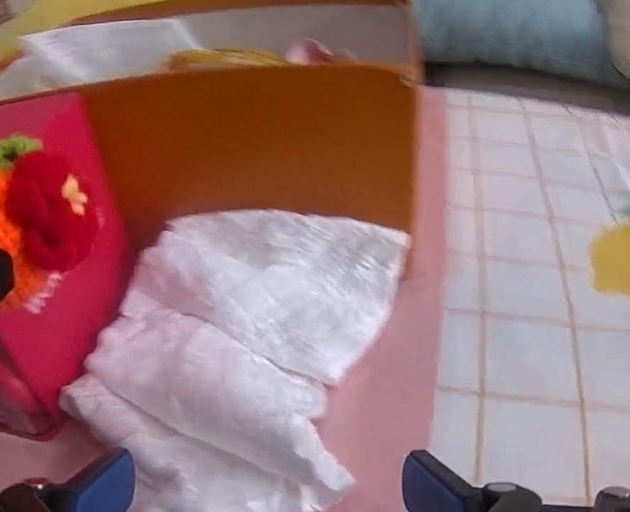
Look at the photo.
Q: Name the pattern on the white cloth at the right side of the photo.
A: A grid of thin tan lines
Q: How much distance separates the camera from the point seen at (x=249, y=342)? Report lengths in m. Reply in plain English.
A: 0.232 m or so.
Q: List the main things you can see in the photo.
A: Orange-brown box, crumpled white sheet, red item with crocheted decorations, checked cloth, blue cushion, gripper tips
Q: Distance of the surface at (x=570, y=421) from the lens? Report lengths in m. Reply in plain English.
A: Approximately 0.207 m.
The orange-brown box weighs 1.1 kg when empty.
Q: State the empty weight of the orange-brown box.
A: The orange-brown box weighs 1.1 kg when empty.
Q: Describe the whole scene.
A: A crumpled white sheet of material lies on a pink surface in front of an orange-brown box with more items inside. To the left is a bright red item with red and orange crocheted decorations, and to the right is a white cloth with a grid pattern. Dark gripper tips show along the bottom edge, and a blue cushion-like object is in the background.
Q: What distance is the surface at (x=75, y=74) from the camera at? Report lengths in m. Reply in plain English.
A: The depth is 0.301 m.
